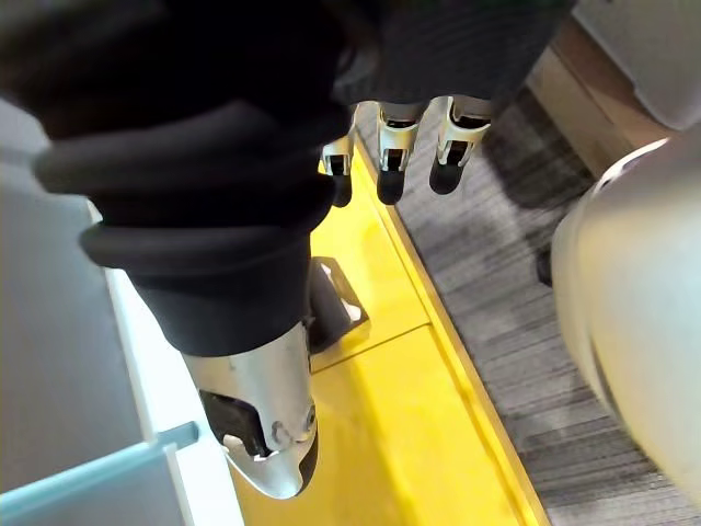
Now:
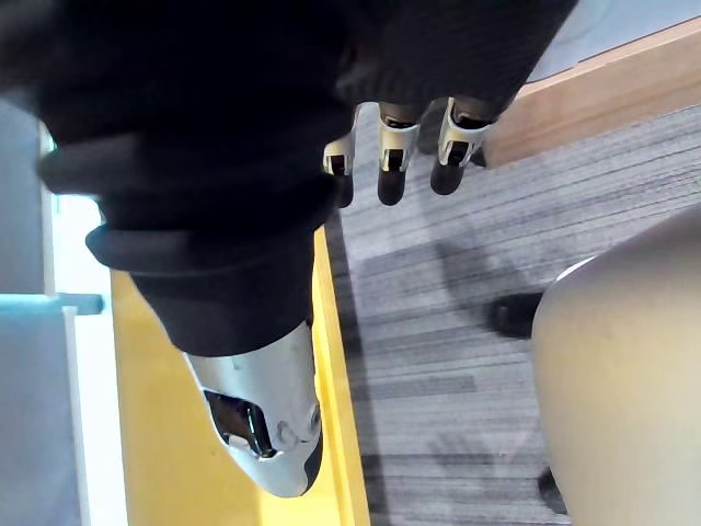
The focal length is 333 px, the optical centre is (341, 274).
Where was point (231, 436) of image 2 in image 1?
on the gripper
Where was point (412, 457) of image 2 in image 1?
out of view
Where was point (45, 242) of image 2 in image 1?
[128, 383]
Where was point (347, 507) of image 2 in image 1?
out of view
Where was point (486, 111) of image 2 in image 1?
on the gripper
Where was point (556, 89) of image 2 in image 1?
out of view
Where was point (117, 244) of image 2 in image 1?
on the gripper
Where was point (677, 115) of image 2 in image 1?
out of view
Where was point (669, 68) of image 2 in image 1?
out of view
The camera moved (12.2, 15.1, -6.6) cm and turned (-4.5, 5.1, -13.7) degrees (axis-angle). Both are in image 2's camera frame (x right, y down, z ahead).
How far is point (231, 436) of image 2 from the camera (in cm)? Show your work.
Match in image 1: it moves with the camera, so can't triangulate
Depth by eye ≈ 7.3 cm
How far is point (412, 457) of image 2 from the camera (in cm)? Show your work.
Match in image 1: out of view, so can't triangulate
Depth by eye ≈ 58.9 cm
